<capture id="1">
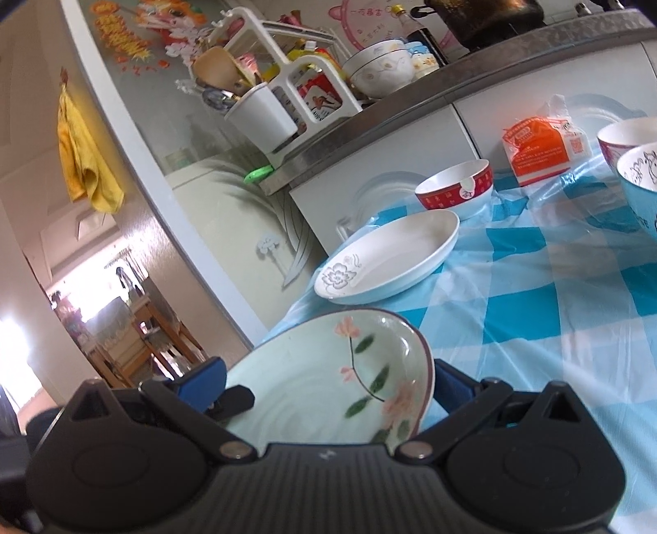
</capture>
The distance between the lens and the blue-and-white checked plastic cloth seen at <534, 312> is 15.4 cm.
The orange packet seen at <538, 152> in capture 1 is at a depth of 27.7 cm.
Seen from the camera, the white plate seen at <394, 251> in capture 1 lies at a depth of 34.4 cm.
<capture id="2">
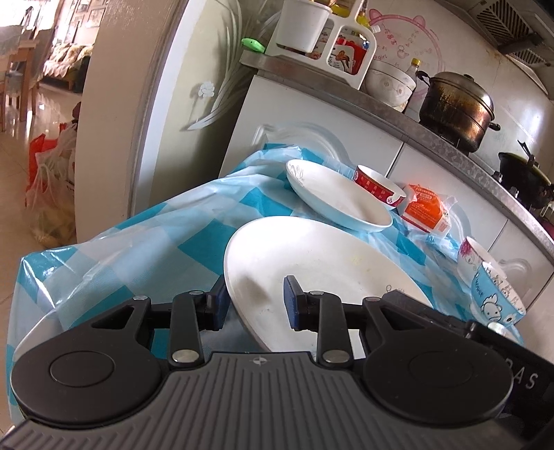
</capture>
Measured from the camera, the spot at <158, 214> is 19.2 cm away.
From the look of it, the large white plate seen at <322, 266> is 19.2 cm from the camera.
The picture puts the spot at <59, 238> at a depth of 68.3 cm.
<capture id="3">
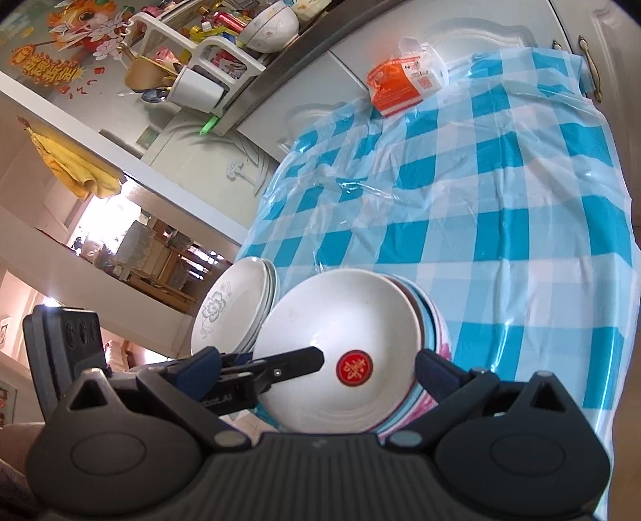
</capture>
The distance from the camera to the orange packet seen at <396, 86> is 35.3 cm.
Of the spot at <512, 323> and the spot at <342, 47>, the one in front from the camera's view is the spot at <512, 323>.
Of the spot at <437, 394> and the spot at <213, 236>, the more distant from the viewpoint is the spot at <213, 236>.
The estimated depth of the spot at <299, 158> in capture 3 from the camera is 56.8 cm.
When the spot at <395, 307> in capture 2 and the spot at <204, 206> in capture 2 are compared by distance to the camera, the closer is the spot at <395, 307> in capture 2.
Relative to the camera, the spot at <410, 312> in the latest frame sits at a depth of 15.8 cm.
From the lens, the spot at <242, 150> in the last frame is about 78.1 cm away.
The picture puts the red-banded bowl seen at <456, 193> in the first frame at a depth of 29.9 cm.
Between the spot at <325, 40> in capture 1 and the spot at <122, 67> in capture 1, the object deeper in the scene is the spot at <325, 40> in capture 1.
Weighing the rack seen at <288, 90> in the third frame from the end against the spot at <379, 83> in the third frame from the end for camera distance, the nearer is the spot at <379, 83> in the third frame from the end.
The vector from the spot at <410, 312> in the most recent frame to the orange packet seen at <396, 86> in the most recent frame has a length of 35.9 cm.
